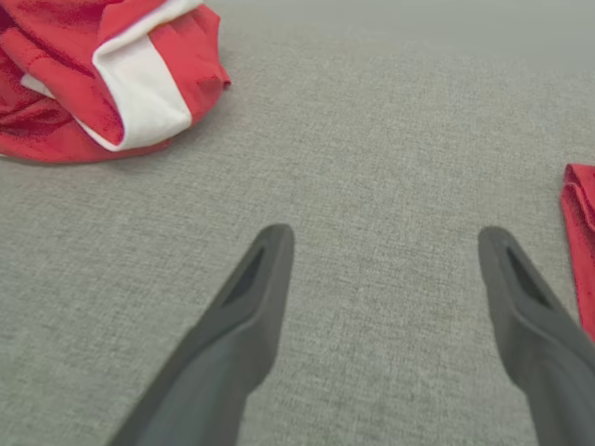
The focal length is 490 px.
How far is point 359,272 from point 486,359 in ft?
0.192

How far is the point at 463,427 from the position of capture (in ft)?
0.492

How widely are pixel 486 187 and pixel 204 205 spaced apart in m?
0.132

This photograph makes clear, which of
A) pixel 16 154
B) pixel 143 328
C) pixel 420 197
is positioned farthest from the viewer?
pixel 16 154

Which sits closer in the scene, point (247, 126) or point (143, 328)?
point (143, 328)

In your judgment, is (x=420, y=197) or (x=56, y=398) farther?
(x=420, y=197)

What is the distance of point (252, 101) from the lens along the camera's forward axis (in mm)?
292

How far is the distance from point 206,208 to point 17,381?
0.091m

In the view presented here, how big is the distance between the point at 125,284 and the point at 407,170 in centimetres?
13.4

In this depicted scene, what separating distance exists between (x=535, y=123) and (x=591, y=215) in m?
0.101

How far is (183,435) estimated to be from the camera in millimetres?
69

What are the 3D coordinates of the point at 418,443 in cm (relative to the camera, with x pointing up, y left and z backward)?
(-6.9, -3.7, -14.9)

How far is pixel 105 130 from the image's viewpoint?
236 millimetres

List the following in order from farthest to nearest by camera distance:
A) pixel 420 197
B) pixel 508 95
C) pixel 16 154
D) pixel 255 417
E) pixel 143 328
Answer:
pixel 508 95
pixel 16 154
pixel 420 197
pixel 143 328
pixel 255 417

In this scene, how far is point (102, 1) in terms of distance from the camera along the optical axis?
25.7 centimetres

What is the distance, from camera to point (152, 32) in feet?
0.853

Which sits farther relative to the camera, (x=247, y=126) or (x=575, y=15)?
(x=575, y=15)

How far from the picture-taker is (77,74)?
0.799ft

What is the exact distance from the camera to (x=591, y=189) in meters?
0.202

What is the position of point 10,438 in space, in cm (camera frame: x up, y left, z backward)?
(-6.4, 8.4, -16.2)

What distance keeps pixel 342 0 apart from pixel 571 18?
12.63 inches

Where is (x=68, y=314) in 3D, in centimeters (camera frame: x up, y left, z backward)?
(-3.2, 7.9, -19.1)

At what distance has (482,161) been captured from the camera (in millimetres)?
245
